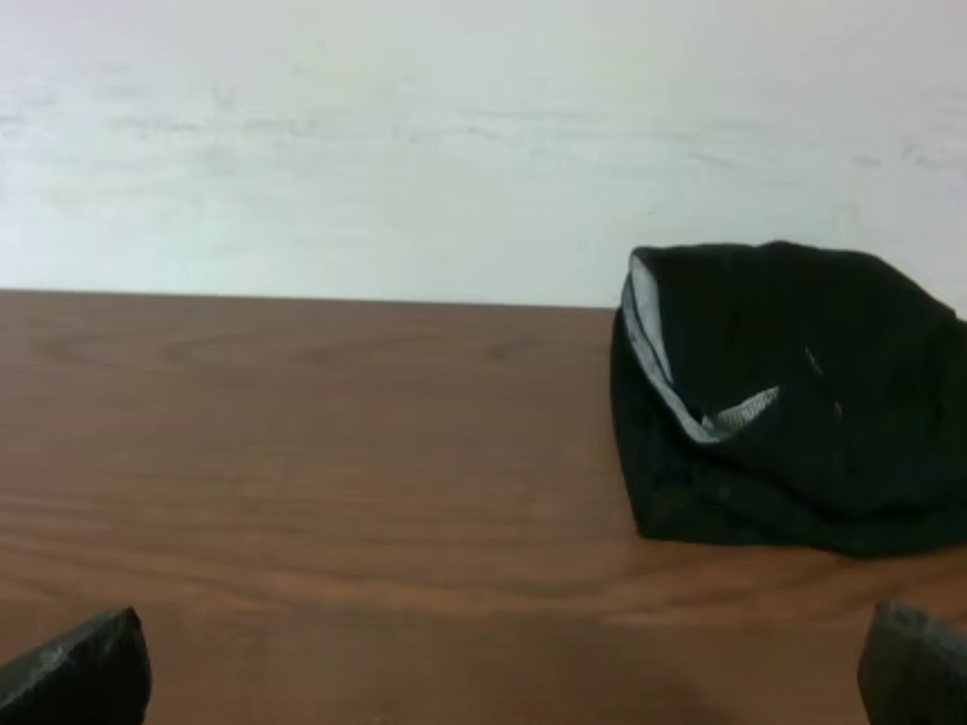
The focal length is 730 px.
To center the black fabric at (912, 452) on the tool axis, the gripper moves 22.3 cm right and 11.8 cm down.
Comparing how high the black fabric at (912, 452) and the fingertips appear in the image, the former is higher.
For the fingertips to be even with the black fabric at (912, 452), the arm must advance 27.7 cm.
